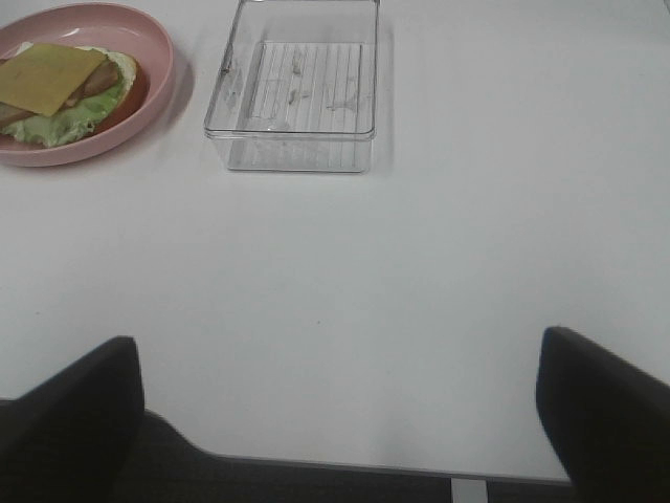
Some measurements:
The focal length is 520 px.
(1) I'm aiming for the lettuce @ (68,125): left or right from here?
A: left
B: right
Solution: A
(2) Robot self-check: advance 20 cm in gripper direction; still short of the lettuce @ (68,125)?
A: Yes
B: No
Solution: A
